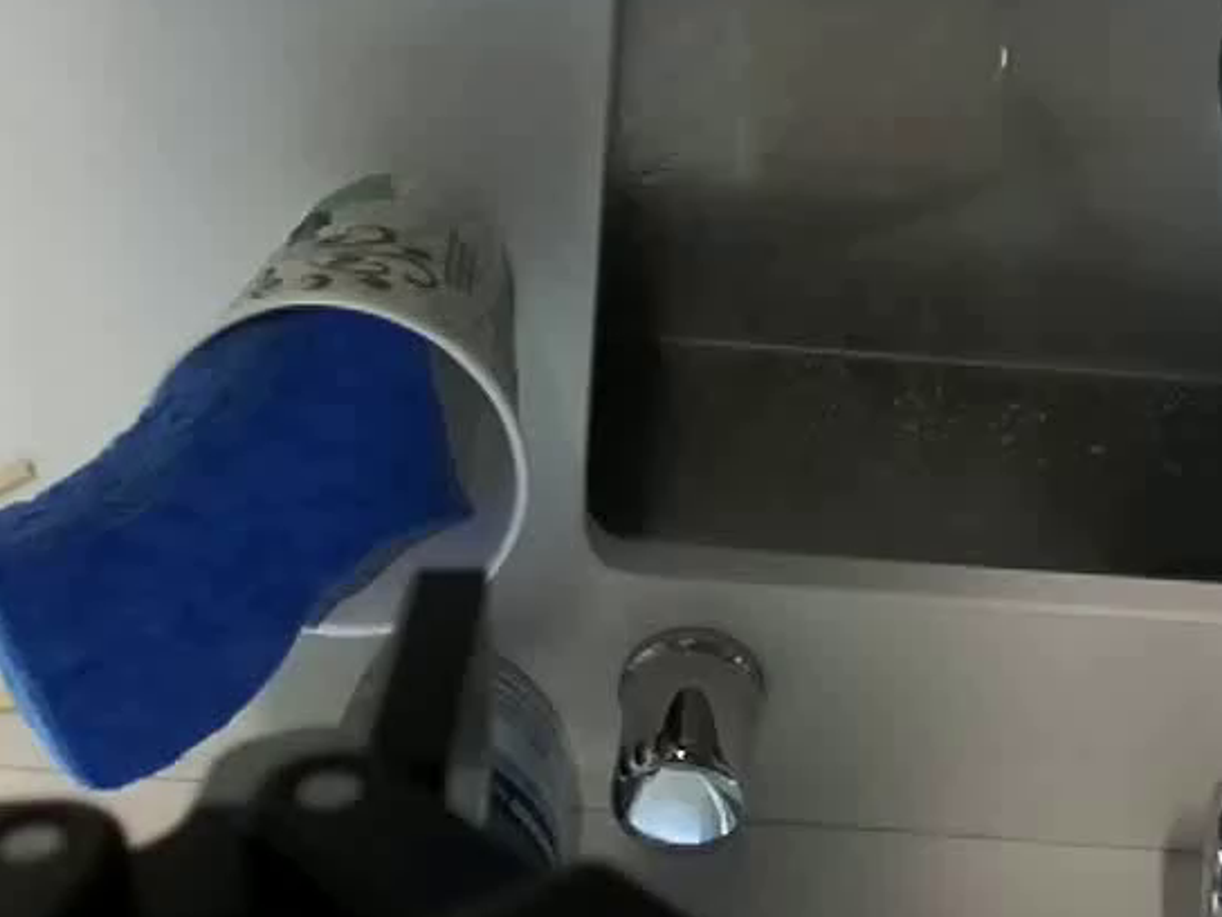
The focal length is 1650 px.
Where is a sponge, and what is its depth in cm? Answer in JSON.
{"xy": [142, 578], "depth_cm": 33.9}
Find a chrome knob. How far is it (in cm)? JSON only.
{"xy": [690, 686], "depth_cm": 50.8}
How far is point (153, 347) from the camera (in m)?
0.477
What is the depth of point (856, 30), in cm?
60.5
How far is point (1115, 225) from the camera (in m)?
0.640
